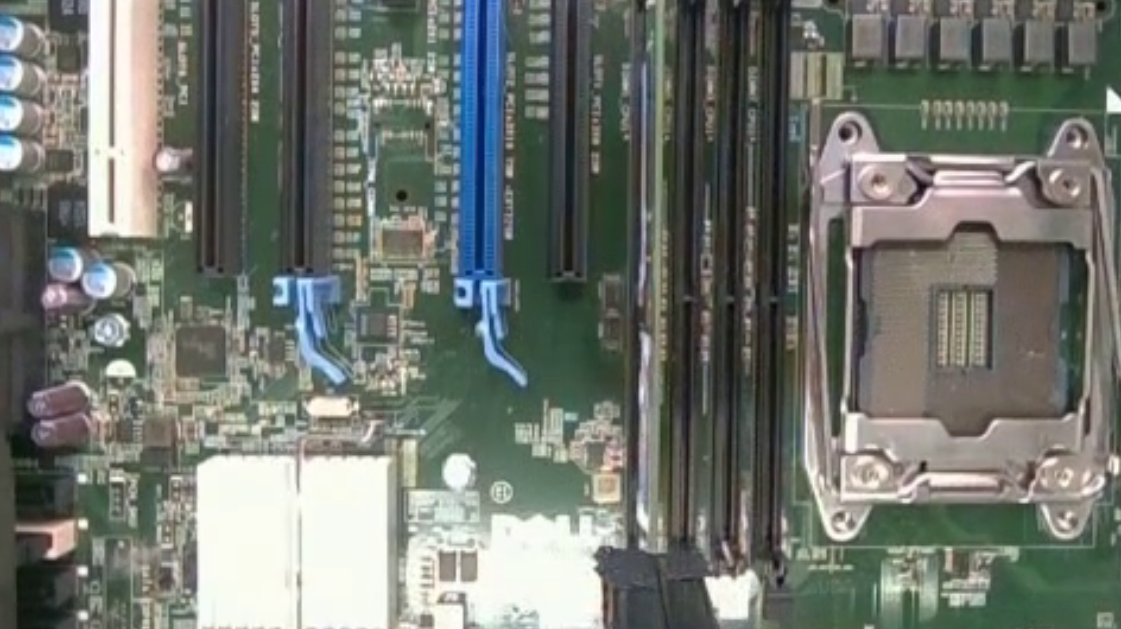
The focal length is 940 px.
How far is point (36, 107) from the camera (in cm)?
21.6
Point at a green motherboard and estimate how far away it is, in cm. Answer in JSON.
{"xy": [471, 490], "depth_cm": 22.5}
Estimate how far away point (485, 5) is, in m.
0.216
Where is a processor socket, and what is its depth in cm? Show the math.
Position in the image: (967, 371)
Endpoints: (971, 157), (971, 502)
Size in the image = 502 − 157 = 345 px
True size ≈ 8.3 cm
Distance = focal length × true size / size in the image = 940 × 8.3 / 345 = 22.6 cm
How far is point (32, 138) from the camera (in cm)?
21.8
